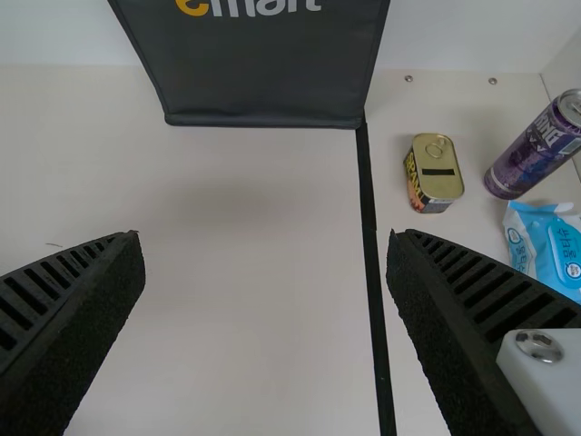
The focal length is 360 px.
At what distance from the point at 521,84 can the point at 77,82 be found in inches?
28.79

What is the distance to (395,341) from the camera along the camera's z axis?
41.3 centimetres

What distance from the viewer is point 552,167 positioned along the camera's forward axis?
0.413 metres

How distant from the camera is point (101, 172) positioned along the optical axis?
50.4 centimetres

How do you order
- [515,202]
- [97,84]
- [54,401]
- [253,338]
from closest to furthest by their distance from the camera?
[54,401] < [253,338] < [515,202] < [97,84]

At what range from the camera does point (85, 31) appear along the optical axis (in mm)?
536

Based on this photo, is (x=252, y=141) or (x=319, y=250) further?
(x=252, y=141)

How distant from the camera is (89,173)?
19.76 inches

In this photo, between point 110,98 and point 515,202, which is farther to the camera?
point 110,98

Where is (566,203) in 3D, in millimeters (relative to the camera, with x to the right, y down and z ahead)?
(387, -21, 496)

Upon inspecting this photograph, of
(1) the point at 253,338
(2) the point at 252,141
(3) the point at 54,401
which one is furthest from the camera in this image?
(2) the point at 252,141

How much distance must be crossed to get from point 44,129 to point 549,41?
30.90 inches

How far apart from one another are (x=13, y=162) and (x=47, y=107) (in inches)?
4.06

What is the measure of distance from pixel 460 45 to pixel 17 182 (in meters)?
0.688

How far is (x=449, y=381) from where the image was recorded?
0.239 feet

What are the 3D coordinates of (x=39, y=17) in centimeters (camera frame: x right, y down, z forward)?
(-36.8, -29.2, 51.6)

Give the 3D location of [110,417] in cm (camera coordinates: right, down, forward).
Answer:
(-19.3, 21.3, 37.7)

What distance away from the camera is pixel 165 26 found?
394 millimetres

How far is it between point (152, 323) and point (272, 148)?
28.4 cm

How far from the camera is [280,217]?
0.477 meters

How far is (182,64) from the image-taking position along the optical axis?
1.450ft

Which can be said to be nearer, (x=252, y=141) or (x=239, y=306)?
(x=239, y=306)

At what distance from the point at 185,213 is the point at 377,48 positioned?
31.7cm
